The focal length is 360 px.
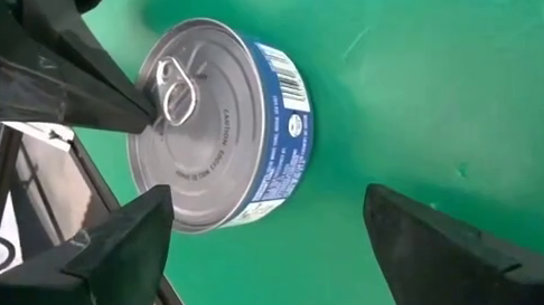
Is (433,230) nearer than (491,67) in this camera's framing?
Yes

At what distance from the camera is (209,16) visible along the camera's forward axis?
192 mm

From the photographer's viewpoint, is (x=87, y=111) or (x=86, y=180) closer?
(x=87, y=111)

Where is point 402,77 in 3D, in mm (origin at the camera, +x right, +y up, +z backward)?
(45, 26, -130)

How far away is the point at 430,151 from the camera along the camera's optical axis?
12.4 cm

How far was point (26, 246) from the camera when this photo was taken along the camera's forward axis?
209.9cm

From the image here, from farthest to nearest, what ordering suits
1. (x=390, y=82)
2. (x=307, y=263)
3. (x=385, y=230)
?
(x=307, y=263)
(x=390, y=82)
(x=385, y=230)

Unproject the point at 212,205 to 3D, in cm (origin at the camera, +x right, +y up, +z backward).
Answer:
(-2.3, -2.0, -13.6)

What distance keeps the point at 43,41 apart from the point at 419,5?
151 mm

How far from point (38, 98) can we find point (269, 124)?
0.096 metres

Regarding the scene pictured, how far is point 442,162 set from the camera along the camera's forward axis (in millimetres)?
121

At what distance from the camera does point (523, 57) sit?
0.108 m

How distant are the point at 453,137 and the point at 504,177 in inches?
0.69

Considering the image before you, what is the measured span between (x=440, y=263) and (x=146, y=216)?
6.3 centimetres

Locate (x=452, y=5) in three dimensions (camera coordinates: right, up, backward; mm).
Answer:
(58, 48, -120)

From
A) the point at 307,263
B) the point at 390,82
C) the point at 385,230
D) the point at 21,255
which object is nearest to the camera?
the point at 385,230

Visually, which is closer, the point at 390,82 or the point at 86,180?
the point at 390,82

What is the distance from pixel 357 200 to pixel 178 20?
5.79 inches

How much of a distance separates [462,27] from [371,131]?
0.143 ft

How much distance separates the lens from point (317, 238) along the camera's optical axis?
0.150 m

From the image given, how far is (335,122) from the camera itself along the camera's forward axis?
145 millimetres

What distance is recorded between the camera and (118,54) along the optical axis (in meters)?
0.249

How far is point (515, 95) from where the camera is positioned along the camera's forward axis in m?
0.110
